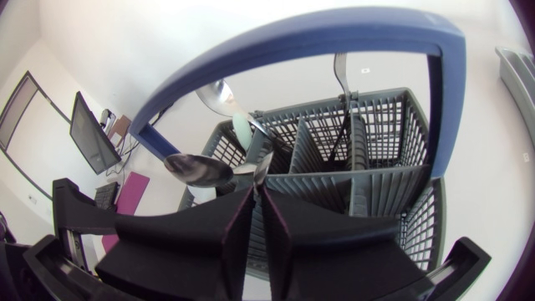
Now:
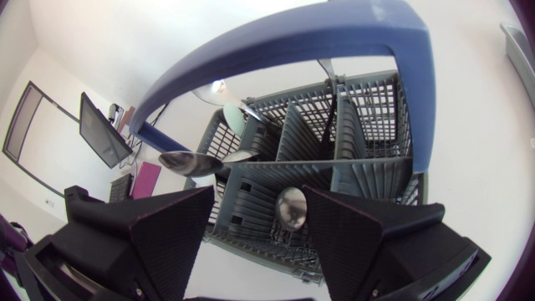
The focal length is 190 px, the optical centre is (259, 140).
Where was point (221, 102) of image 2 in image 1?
[229, 112]
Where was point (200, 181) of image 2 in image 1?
[199, 194]
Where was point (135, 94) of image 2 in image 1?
[129, 102]
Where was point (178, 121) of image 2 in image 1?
[170, 134]
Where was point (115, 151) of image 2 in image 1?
[103, 158]
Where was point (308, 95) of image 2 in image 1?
[320, 110]
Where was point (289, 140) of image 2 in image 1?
[300, 154]
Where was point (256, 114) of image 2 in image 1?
[263, 129]
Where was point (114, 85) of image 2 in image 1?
[108, 90]
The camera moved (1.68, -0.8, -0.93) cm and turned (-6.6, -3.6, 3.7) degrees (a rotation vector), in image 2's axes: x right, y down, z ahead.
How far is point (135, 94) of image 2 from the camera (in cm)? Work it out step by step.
Match in image 1: (129, 102)
Lens distortion: too large to triangulate
Depth by eye ≈ 144.4 cm
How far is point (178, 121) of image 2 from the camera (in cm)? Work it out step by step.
Match in image 1: (170, 134)
Lens distortion: too large to triangulate
Depth by eye ≈ 65.5 cm
